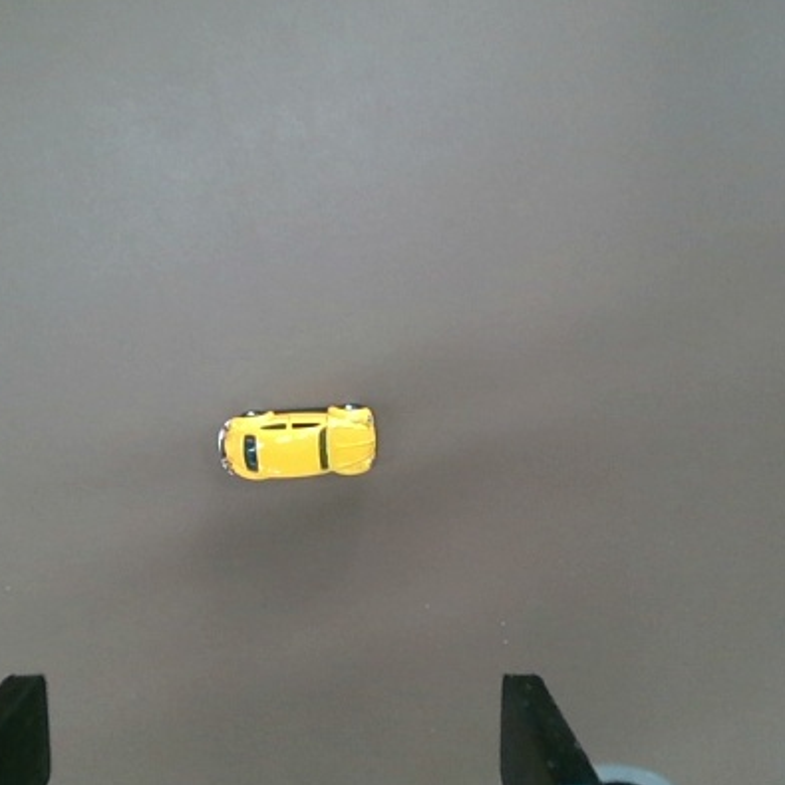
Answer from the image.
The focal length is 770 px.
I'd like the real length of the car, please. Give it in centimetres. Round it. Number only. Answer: 11
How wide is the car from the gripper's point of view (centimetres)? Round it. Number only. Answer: 5
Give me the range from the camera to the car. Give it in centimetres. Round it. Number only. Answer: 53
